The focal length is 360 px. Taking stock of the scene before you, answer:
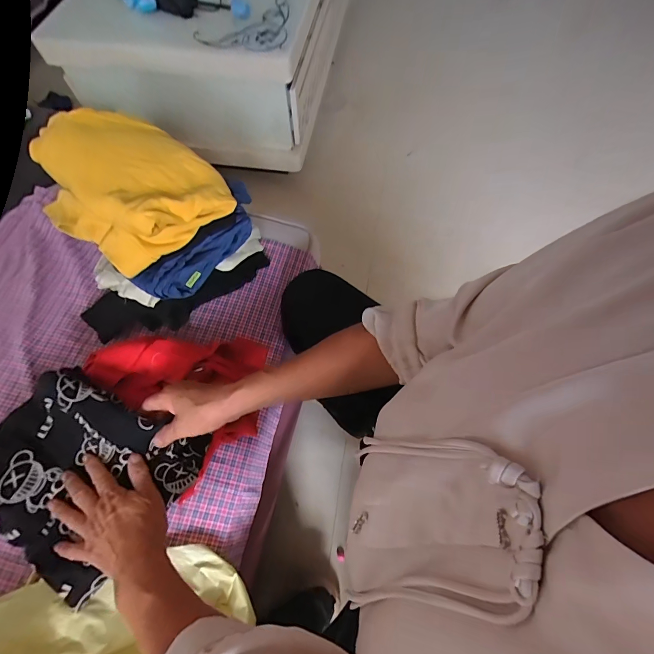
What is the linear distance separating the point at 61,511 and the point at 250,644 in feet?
1.00

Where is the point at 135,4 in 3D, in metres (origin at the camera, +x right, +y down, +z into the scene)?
(-0.547, -0.922, 1.033)

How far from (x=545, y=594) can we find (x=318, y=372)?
0.918ft

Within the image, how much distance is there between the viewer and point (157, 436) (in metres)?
0.44

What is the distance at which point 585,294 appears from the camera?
0.660 feet

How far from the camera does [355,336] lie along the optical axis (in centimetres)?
38.8

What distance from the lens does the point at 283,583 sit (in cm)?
74.7

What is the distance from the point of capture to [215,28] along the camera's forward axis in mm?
1071

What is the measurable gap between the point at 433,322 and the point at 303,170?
110.3 centimetres

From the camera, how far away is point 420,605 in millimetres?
207

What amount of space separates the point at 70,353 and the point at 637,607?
2.173ft

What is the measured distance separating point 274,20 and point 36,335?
1066mm

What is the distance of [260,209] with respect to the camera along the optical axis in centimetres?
140.8

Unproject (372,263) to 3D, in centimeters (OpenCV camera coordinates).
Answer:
(18.4, -25.4, 144.6)

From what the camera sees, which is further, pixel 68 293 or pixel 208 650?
pixel 68 293

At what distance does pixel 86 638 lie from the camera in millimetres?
393

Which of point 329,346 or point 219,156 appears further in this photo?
point 219,156

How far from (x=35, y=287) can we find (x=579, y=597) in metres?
0.77

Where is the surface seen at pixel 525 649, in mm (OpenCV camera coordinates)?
(80, 131, 147)

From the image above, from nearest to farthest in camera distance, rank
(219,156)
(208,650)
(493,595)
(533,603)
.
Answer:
(533,603)
(493,595)
(208,650)
(219,156)

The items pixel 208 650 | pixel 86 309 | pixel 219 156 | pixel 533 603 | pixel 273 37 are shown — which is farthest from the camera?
pixel 219 156

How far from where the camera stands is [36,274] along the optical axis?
2.020ft

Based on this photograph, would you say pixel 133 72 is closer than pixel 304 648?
No
